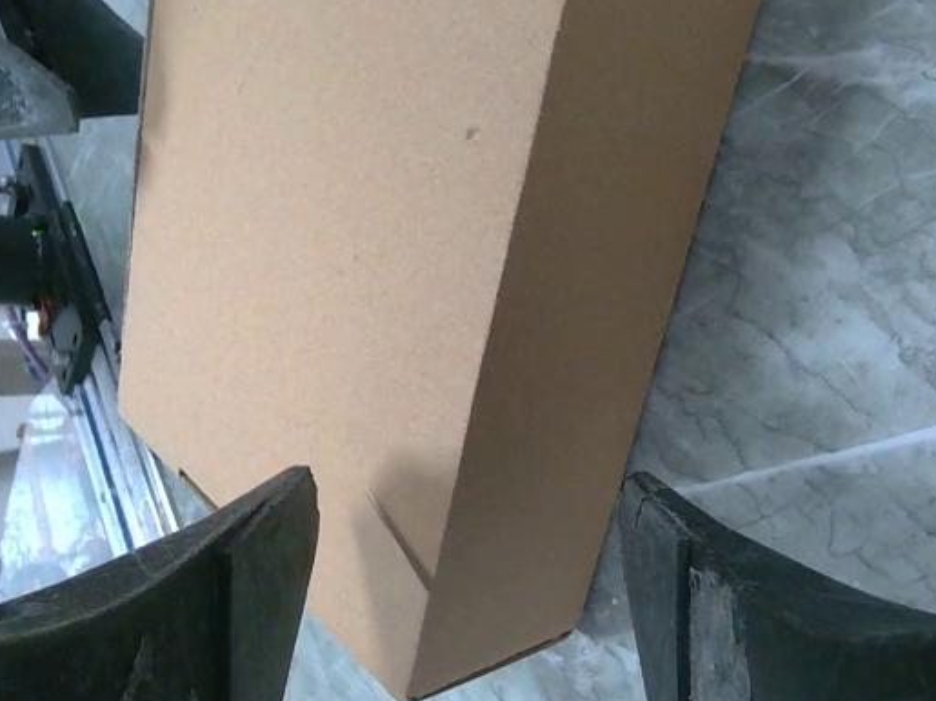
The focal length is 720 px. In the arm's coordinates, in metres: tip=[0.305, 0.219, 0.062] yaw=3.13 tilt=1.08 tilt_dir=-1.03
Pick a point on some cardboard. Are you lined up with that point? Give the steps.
Cardboard: at (422, 182)
Where the gripper would land if lowered straight down: (480, 476)
Gap right in the image ≈ -0.005 m
Gap up in the image ≈ 0.059 m
Image right, in the arm's axes = (cos(yaw), sin(yaw)) = (cos(3.13), sin(3.13)) = (-1.000, 0.012)
Image up, in the arm's axes = (-sin(yaw), cos(yaw)) = (-0.012, -1.000)
Move = gap right * image right + gap up * image up = -0.005 * (-1.000, 0.012) + 0.059 * (-0.012, -1.000) = (0.004, -0.059) m
Target = tip + move = (0.305, 0.219) + (0.004, -0.059) = (0.309, 0.160) m
Distance to move = sqrt(0.004^2 + (-0.059)^2) = 0.059 m
Lined up (within 0.02 m)? 0.059 >= 0.02, so no
